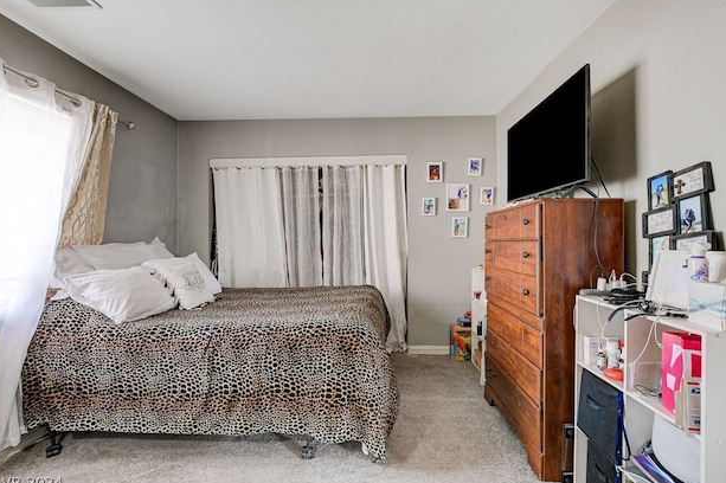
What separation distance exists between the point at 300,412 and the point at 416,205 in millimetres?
2385

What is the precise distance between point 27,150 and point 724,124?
335cm

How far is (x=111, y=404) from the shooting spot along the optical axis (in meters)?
1.98

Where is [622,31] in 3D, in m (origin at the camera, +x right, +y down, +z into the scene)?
(1.35, -1.10, 1.83)

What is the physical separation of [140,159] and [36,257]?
1426 millimetres

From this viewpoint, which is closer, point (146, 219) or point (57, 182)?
point (57, 182)

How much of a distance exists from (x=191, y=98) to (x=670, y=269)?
3.55m

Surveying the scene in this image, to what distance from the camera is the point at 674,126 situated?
1.51m

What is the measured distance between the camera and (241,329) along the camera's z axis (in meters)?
1.98

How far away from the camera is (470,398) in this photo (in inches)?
104

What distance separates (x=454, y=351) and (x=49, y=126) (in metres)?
3.61

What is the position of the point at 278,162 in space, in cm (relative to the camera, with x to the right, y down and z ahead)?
(-89, -83, 376)

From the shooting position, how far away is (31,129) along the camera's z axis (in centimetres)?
209

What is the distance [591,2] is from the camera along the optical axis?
187 centimetres

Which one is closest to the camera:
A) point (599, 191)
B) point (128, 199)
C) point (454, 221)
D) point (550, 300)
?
point (550, 300)

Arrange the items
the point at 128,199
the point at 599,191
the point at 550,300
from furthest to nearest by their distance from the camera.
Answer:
the point at 128,199
the point at 599,191
the point at 550,300

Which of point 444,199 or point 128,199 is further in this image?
point 444,199

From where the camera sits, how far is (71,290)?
213 centimetres

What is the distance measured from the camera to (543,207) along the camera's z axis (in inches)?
67.6

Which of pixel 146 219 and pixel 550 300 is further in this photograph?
pixel 146 219

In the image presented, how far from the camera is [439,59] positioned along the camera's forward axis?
246 centimetres

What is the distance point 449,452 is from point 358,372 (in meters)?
0.71

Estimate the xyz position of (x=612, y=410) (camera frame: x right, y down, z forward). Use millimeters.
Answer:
(1008, 680, 1413)
